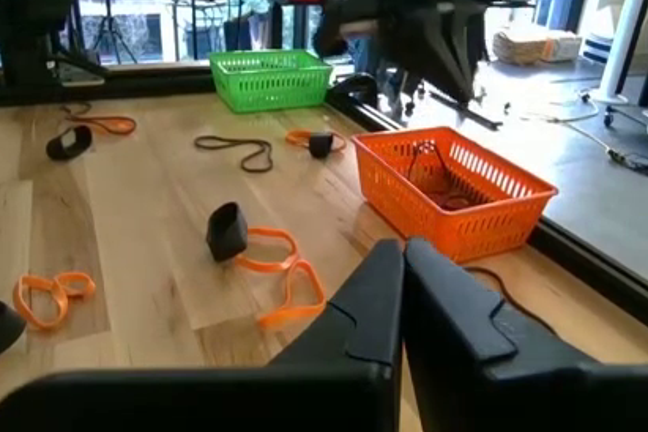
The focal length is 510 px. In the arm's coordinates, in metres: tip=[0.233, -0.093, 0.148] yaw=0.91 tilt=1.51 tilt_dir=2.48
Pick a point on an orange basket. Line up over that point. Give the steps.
Orange basket: pixel (451, 188)
Where the gripper would land: below the image
Offset right in the image ≈ 0.091 m
Offset up in the image ≈ 0.356 m
Image right, in the arm's axes = (cos(yaw), sin(yaw)) = (cos(0.91), sin(0.91)) = (0.614, 0.790)
Image up, in the arm's axes = (-sin(yaw), cos(yaw)) = (-0.790, 0.614)
Move = offset right * image right + offset up * image up = 0.091 * (0.614, 0.790) + 0.356 * (-0.790, 0.614) = (-0.225, 0.290) m
Goal = tip + move = (0.233, -0.093) + (-0.225, 0.290) = (0.008, 0.197) m
Length of the move = sqrt((-0.225)^2 + 0.290^2) = 0.367 m
Lined up to begin with (within 0.02 m)? 0.367 >= 0.02, so no
